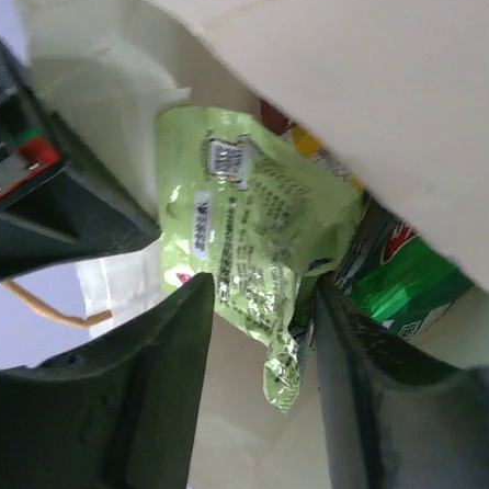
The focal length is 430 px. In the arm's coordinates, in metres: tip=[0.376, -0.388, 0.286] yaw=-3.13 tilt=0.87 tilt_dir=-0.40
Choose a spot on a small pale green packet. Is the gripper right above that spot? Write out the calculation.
Small pale green packet: at (249, 229)
Where the gripper would land: (284, 286)
Gap right in the image ≈ -0.010 m
Gap up in the image ≈ 0.021 m
Image right, in the arm's axes = (cos(yaw), sin(yaw)) = (cos(-3.13), sin(-3.13)) = (-1.000, -0.012)
Image up, in the arm's axes = (-sin(yaw), cos(yaw)) = (0.012, -1.000)
Move = gap right × image right + gap up × image up = -0.010 × (-1.000, -0.012) + 0.021 × (0.012, -1.000) = (0.010, -0.021) m
Target = tip + move = (0.376, -0.388) + (0.010, -0.021) = (0.386, -0.409) m
Length of the move = √(0.010² + (-0.021)²) = 0.023 m
Lined up (within 0.02 m)? 0.023 ≥ 0.02, so no
